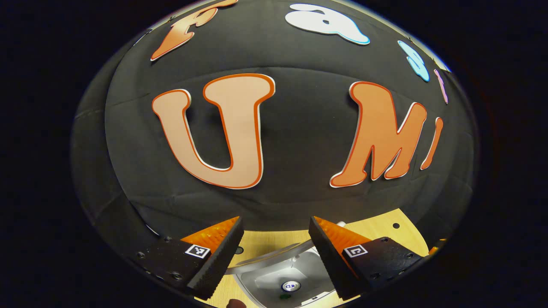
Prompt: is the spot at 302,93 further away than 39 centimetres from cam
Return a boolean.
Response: false

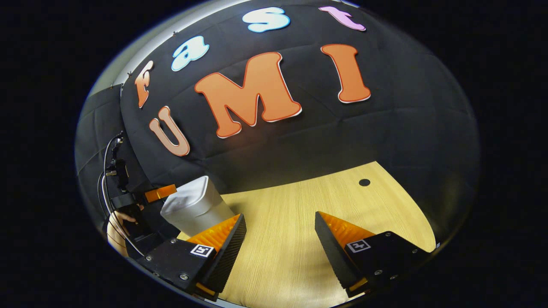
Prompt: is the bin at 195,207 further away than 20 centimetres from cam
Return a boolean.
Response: true

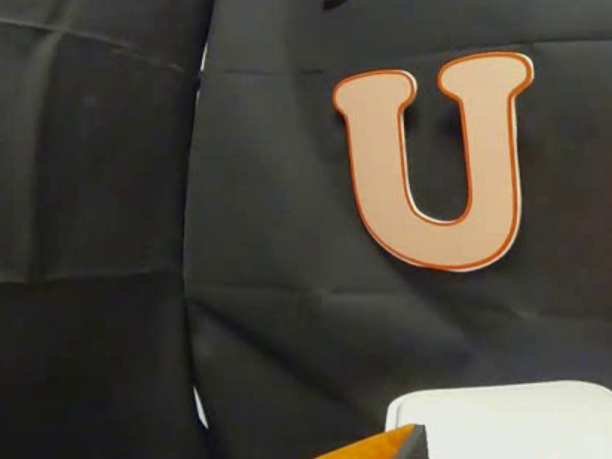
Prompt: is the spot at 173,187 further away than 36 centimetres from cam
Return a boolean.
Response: true

